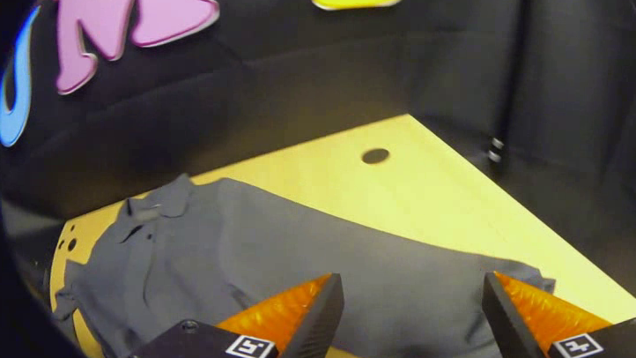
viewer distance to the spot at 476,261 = 27.2 centimetres
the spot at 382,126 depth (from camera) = 63.3 centimetres
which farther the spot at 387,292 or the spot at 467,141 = the spot at 467,141
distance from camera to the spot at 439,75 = 55.5 centimetres
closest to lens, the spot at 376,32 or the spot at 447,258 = the spot at 447,258
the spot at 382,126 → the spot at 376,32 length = 24.9 centimetres
